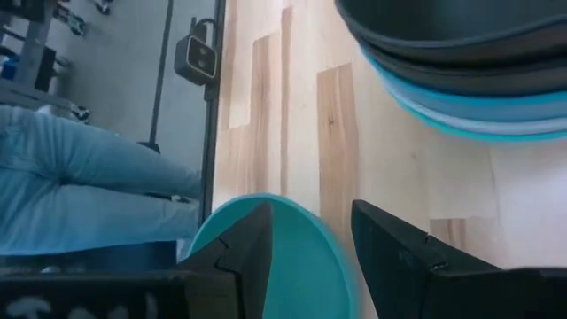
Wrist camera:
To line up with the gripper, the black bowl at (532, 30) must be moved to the left in this image.
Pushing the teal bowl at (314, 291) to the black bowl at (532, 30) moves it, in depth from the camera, closer
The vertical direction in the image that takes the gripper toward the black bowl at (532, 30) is up.
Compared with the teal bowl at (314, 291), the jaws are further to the left in the image.
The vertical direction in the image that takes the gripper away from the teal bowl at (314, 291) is up.
